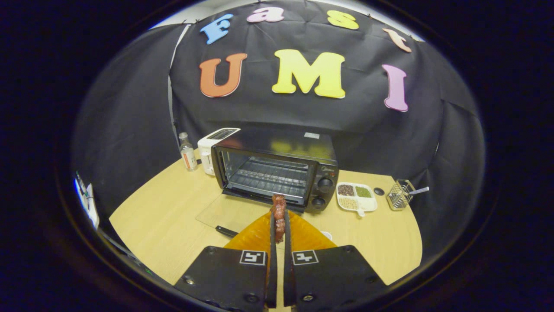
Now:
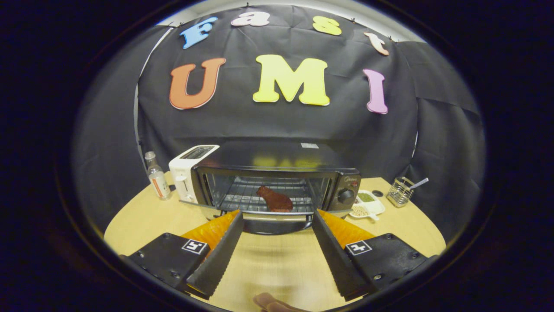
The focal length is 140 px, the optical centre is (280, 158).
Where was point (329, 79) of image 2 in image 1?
[346, 73]
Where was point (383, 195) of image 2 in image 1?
[384, 194]
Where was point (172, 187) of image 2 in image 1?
[199, 161]
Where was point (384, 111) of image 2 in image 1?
[404, 108]
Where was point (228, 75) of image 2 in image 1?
[250, 68]
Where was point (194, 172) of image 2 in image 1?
[213, 150]
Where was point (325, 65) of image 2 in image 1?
[342, 59]
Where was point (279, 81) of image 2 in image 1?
[296, 74]
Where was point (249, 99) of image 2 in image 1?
[269, 90]
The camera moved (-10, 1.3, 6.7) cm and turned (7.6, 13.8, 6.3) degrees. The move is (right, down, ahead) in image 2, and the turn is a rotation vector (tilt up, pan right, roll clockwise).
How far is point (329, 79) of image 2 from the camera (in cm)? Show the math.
Match in image 1: (346, 73)
Lens distortion: too large to triangulate
Estimated depth ~ 54.1 cm
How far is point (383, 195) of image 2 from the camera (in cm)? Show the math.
Match in image 1: (384, 194)
Lens distortion: too large to triangulate
Estimated depth ~ 45.5 cm
